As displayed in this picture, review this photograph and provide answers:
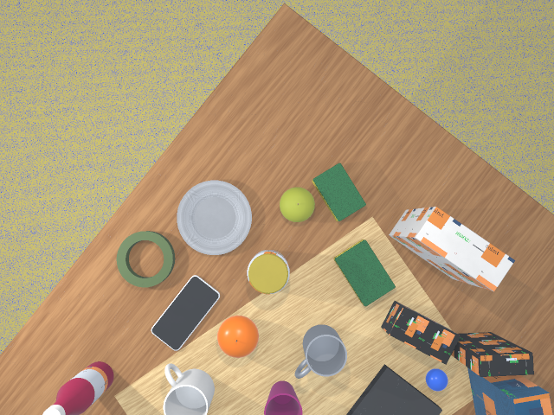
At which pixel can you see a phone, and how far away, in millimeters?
(185, 312), 1080 millimeters

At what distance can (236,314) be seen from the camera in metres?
1.089

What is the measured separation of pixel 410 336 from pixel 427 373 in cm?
11.5

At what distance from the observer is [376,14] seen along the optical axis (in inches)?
69.53

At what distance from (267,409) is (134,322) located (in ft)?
1.045

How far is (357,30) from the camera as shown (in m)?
1.764

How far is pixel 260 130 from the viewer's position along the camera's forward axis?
1.101 meters

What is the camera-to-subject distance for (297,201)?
1.032 meters

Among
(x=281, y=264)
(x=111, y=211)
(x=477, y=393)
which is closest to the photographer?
(x=281, y=264)

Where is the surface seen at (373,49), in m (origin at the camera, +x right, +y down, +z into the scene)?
(0.317, -0.518, 1.762)

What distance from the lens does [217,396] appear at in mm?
1083

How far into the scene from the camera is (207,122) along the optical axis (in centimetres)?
110.1

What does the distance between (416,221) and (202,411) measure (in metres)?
0.548

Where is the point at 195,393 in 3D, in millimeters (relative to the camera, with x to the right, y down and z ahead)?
(-164, 375, 1079)

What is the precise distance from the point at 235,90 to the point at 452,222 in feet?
1.669

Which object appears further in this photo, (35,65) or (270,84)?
(35,65)

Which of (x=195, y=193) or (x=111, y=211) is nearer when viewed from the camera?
(x=195, y=193)

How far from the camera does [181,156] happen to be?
109.9 centimetres

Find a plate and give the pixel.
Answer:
[214, 217]
